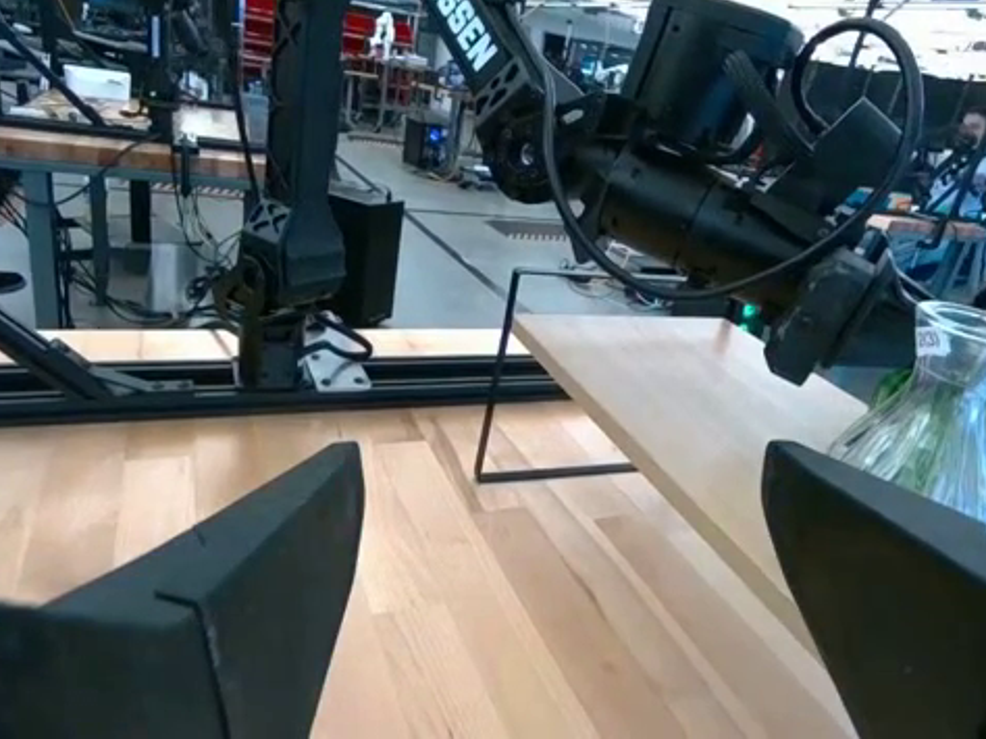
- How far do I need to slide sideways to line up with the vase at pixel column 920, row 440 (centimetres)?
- 13 cm to the right.
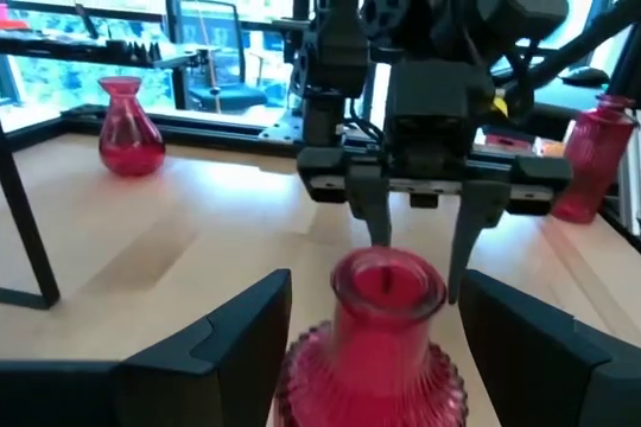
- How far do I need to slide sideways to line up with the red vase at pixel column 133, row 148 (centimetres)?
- 24 cm to the left.
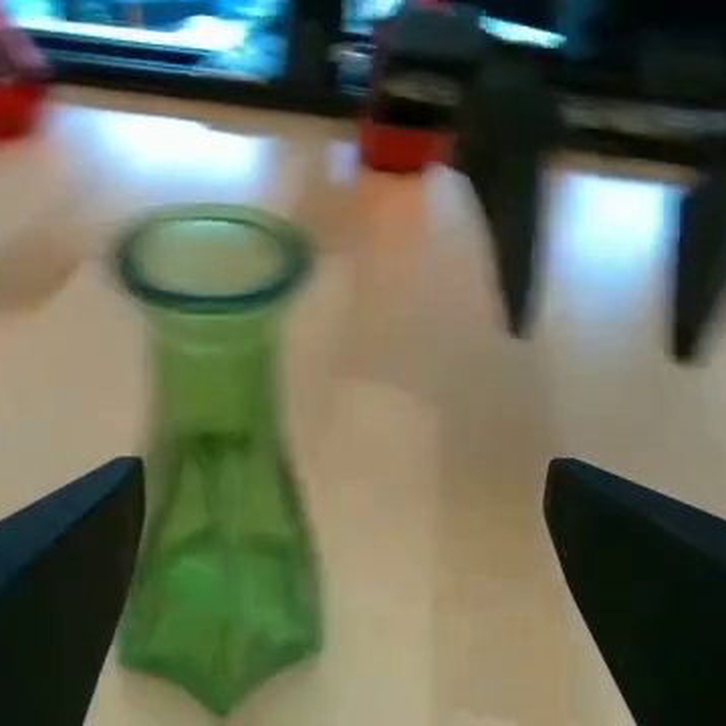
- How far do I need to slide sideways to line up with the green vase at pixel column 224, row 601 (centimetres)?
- 3 cm to the left.
